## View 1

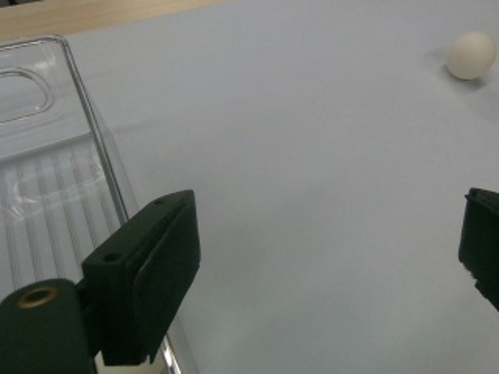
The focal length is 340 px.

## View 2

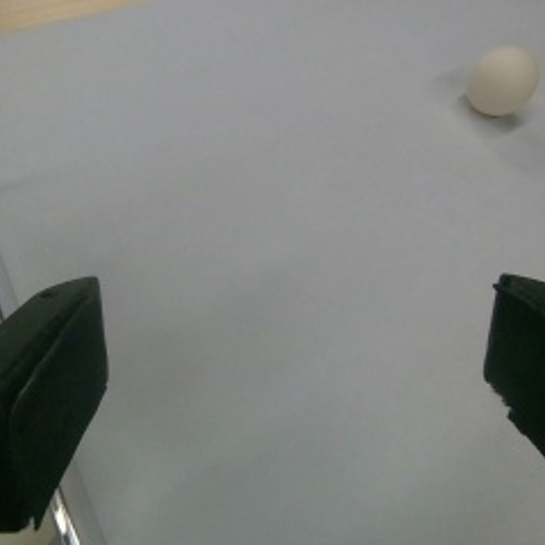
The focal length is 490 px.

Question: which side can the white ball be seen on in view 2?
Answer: Right.

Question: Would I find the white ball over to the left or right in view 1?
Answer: Right.

